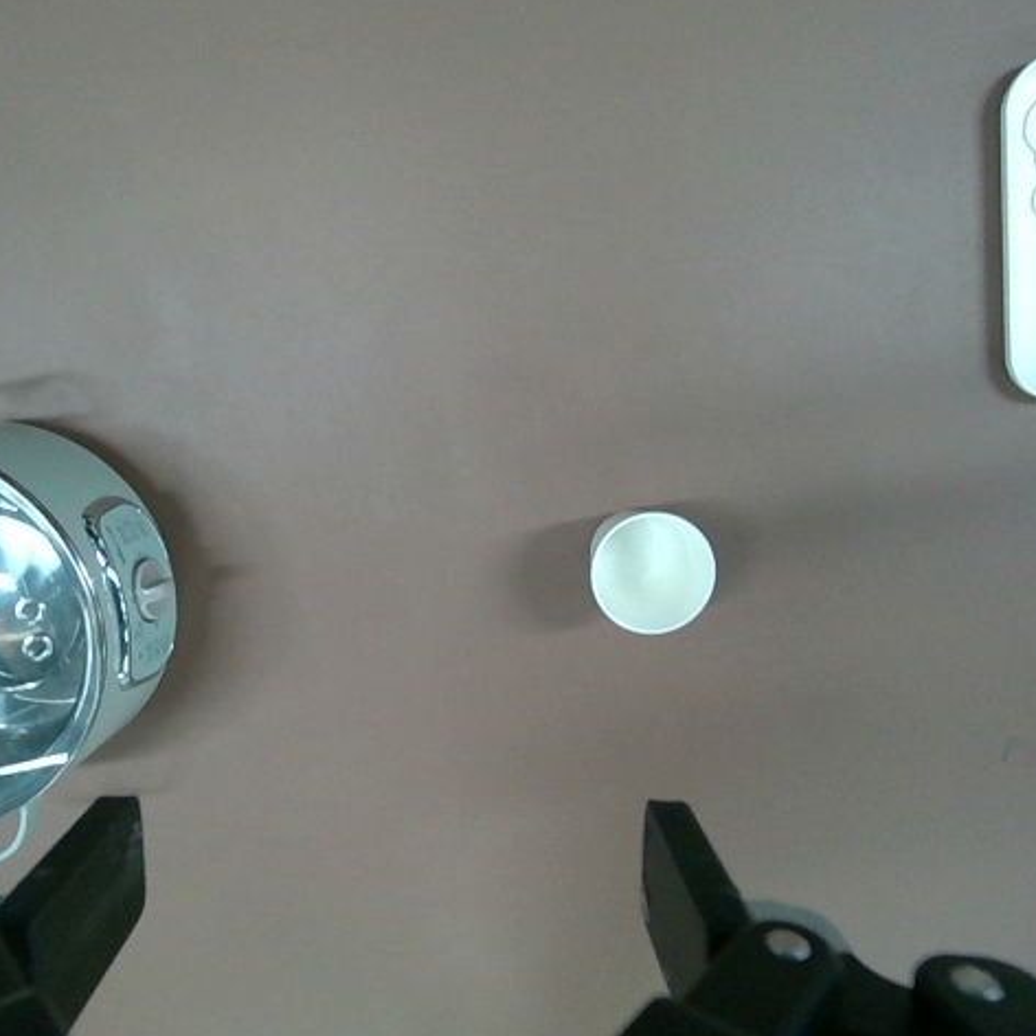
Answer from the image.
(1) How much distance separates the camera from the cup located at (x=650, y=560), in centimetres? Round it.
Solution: Around 54 centimetres.
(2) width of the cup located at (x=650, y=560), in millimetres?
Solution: Around 75 millimetres.
